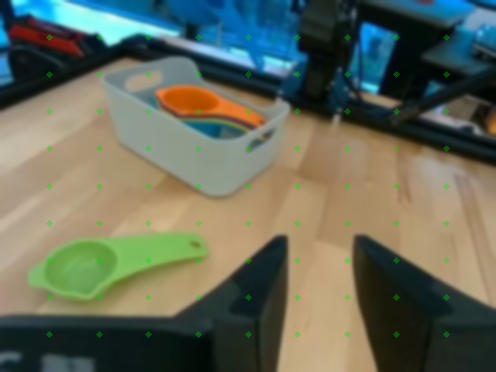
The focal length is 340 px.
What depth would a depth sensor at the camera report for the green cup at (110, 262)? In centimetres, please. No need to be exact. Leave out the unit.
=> 27
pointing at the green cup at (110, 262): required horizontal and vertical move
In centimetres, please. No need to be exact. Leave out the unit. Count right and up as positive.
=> [-16, -9]
